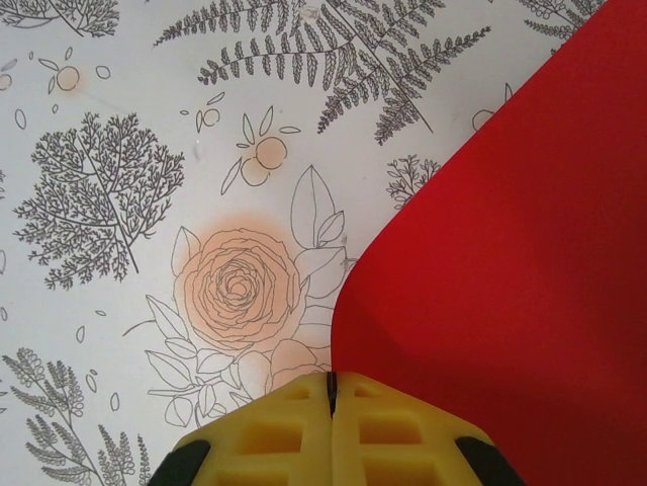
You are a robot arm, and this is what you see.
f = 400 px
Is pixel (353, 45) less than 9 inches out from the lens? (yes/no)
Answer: Yes.
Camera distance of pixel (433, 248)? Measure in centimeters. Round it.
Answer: 11 centimeters.
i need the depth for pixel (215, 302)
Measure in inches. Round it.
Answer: 5 inches.
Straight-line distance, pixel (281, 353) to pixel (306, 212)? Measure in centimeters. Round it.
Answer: 4 centimeters.
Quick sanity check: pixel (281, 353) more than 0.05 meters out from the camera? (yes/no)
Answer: Yes.
